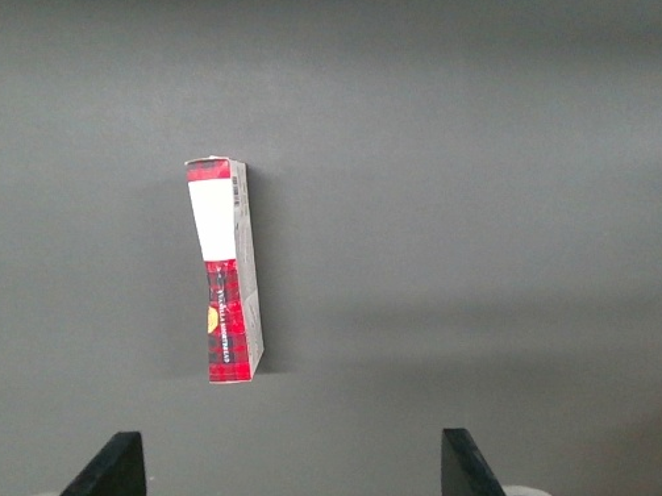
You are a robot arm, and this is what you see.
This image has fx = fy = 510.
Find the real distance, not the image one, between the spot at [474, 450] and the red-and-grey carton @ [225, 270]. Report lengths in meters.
About 0.392 m.
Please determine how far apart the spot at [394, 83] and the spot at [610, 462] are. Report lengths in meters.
About 0.484 m.
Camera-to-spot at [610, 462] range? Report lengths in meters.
About 0.571 m.
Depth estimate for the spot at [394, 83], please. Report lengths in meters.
About 0.508 m.
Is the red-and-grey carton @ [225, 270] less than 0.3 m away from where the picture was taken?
No.
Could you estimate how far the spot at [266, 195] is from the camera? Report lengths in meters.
About 0.521 m.
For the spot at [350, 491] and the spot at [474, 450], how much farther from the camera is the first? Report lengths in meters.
About 0.452 m.
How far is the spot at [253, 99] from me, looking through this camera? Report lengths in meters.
About 0.509 m.
